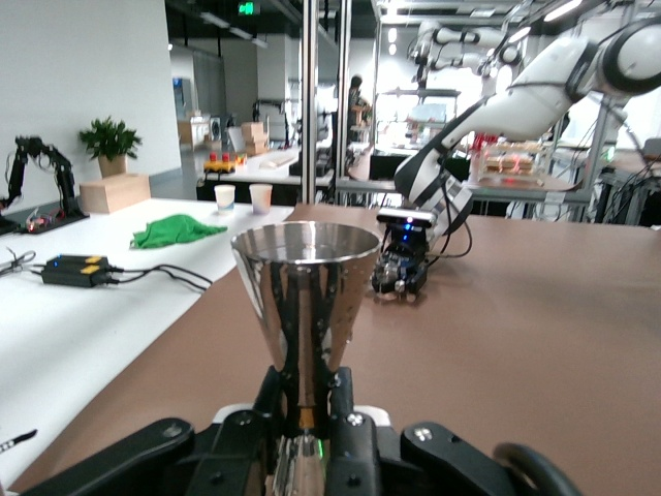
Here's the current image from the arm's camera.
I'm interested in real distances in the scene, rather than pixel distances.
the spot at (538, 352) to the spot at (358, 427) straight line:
559 millimeters
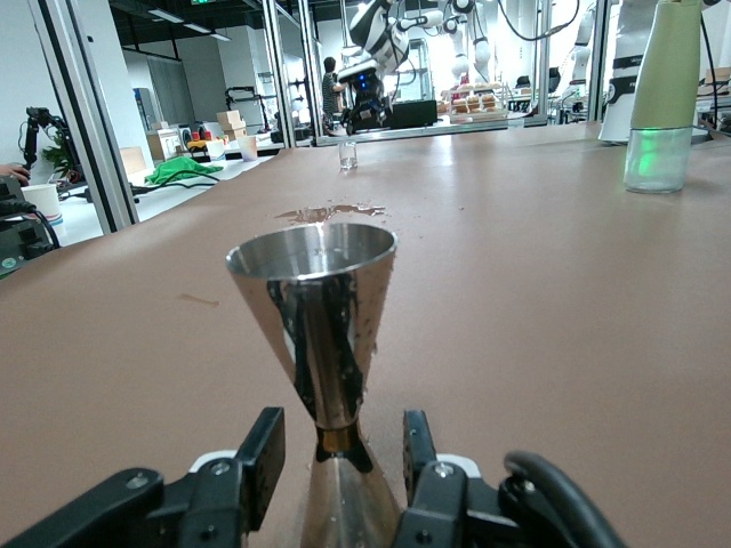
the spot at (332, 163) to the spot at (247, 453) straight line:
1165 millimeters
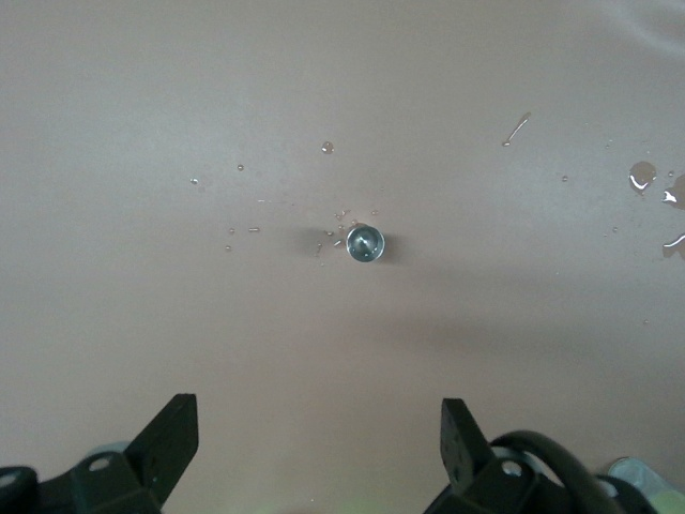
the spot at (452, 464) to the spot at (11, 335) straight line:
774 millimeters
